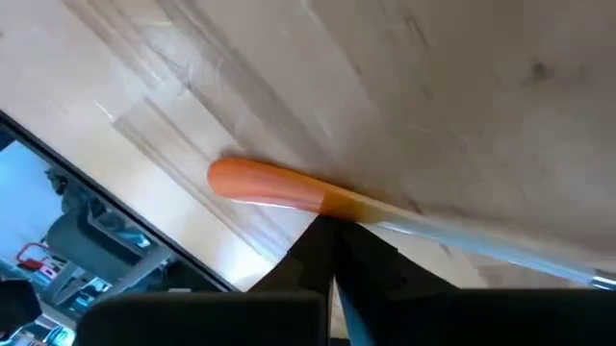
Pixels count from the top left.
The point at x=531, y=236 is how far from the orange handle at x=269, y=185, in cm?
7.0 cm
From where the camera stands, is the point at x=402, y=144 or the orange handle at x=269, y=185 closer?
The point at x=402, y=144 is nearer the lens.
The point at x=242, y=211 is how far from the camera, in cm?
About 11.0 cm from the camera.
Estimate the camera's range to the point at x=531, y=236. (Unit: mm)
The camera is 77 mm from the point at x=531, y=236.
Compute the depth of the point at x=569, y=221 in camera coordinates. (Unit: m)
Around 0.070 m.
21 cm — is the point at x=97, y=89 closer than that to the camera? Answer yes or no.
yes
